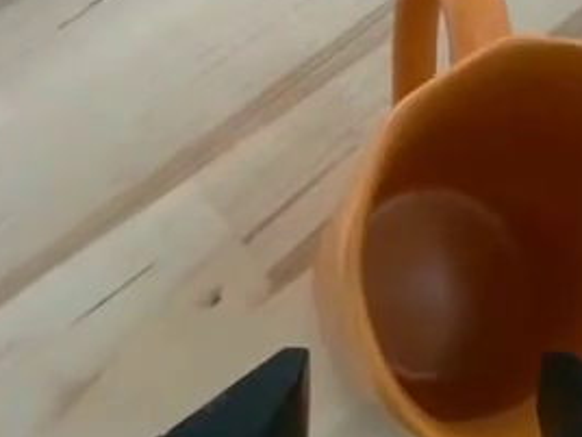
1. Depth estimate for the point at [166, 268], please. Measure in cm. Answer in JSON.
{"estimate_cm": 22.0}
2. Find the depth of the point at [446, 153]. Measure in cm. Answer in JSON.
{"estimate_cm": 19.6}
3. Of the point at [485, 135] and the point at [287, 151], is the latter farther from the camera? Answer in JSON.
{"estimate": true}
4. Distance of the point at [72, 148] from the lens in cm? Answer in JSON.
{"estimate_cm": 22.2}
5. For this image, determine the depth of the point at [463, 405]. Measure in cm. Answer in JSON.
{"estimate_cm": 20.7}
